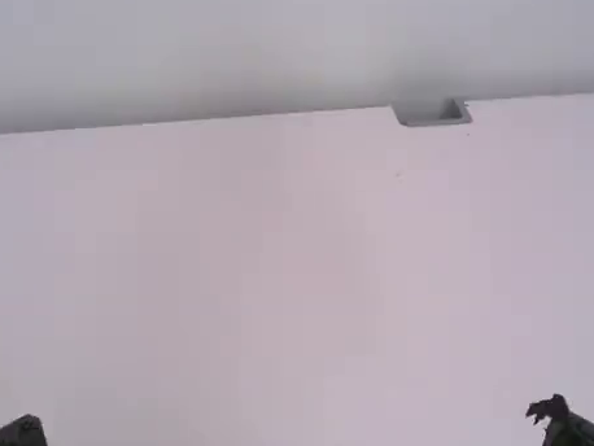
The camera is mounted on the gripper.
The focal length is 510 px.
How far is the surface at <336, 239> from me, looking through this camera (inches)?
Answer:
The surface at <336, 239> sits about 14.0 inches away.
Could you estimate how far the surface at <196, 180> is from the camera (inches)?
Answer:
15.3 inches.
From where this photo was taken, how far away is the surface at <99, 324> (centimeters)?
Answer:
It's roughly 30.3 centimeters from the lens.
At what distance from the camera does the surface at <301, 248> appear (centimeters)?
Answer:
Approximately 35.0 centimeters.
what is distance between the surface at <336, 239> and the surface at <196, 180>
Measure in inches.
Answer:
About 4.6 inches apart.
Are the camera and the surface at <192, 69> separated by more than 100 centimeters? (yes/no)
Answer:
no
